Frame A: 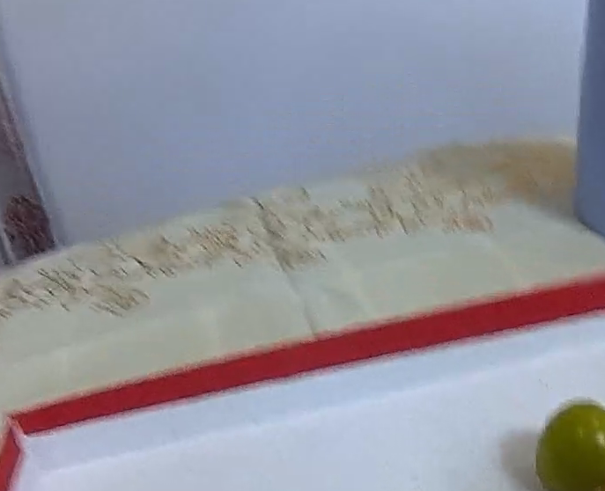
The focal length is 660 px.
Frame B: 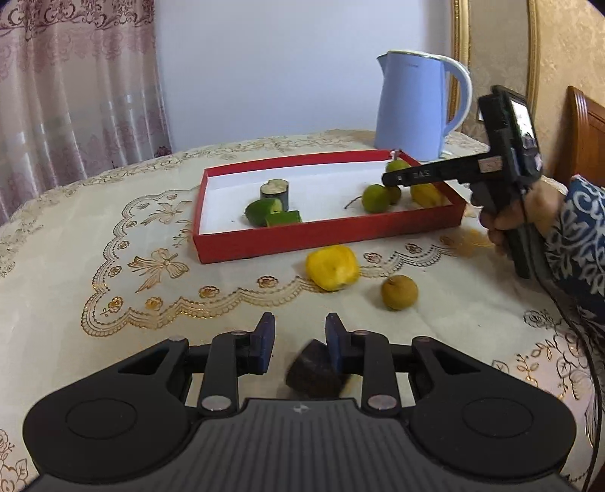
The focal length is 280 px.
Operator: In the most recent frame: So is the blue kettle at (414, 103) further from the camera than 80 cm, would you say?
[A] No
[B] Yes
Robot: [A] No
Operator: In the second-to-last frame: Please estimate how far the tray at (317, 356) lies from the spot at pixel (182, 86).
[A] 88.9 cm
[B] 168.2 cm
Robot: [A] 88.9 cm
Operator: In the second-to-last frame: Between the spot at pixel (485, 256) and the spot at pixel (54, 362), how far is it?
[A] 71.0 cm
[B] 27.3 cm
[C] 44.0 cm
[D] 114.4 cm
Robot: [B] 27.3 cm
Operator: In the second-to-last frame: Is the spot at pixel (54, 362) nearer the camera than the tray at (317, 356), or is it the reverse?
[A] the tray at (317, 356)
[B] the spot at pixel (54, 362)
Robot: [A] the tray at (317, 356)
